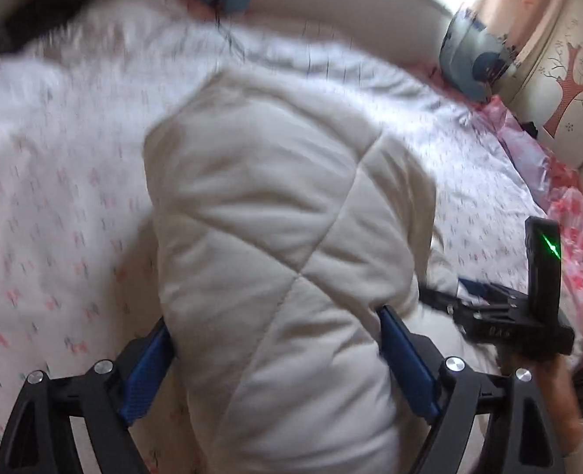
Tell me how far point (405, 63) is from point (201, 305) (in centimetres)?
133.5

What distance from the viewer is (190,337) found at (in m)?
0.087

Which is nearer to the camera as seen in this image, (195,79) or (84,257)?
(84,257)

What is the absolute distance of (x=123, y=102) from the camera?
340mm

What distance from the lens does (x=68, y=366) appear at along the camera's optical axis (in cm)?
12.6

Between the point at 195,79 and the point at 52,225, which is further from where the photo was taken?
the point at 195,79

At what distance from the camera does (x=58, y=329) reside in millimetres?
138

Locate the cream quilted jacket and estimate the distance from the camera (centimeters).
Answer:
[277, 218], 9.7 centimeters

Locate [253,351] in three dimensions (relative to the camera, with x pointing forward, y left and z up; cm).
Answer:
(8.0, 1.2, -3.7)

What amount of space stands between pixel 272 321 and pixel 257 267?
1.9 cm

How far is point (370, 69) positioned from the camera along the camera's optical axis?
0.674 meters

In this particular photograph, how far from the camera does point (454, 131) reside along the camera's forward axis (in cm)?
67.1

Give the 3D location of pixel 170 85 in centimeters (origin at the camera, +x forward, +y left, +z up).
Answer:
(41.3, 22.6, 29.1)

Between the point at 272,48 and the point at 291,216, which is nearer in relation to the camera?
the point at 291,216

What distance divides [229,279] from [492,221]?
58.9 cm

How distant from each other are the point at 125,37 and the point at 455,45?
124.0 centimetres

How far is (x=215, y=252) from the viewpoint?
0.307 feet

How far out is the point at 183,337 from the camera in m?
0.088
